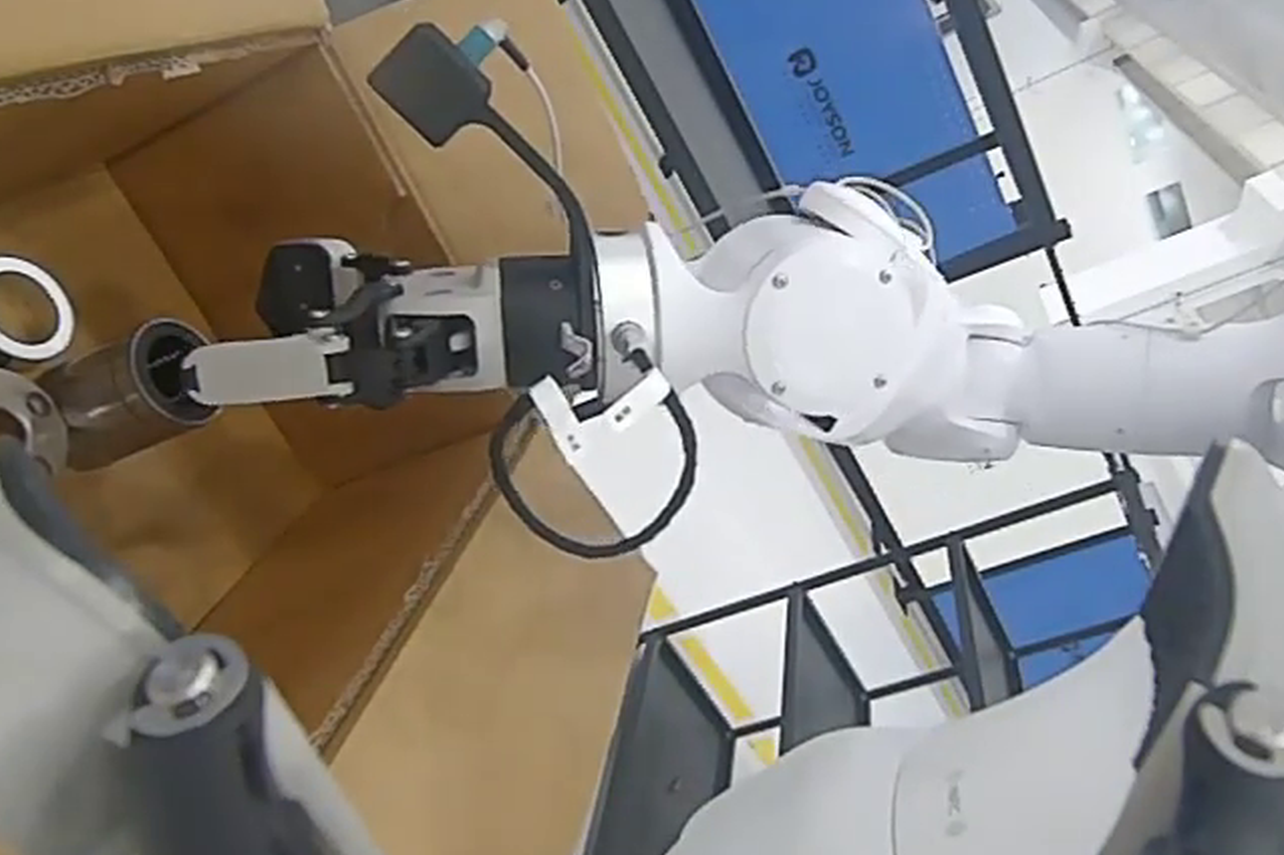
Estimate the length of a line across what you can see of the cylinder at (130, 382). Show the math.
Physical size ≈ 4.6 cm
Endpoints: (115, 343), (155, 444)
Apparent size = √((155 − 115)² + (444 − 343)²) = 109 px
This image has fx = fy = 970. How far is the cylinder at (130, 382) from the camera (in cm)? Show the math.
Distance from the camera = focal length × physical size / apparent size = 970 × 4.6 / 109 = 40.9 cm
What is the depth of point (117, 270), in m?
0.492
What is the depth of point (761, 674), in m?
2.678
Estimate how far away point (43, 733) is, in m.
0.074
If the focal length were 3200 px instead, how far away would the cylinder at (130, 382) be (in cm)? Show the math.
Distance from the camera = focal length × physical size / apparent size = 3200 × 4.6 / 109 = 135.0 cm
